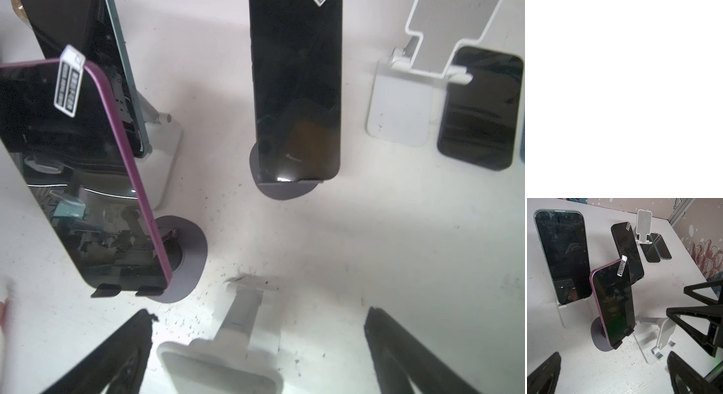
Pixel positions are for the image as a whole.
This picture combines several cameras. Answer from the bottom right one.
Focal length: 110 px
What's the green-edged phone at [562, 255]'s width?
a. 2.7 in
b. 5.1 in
a.
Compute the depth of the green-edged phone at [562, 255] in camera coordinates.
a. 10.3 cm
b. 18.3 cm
b.
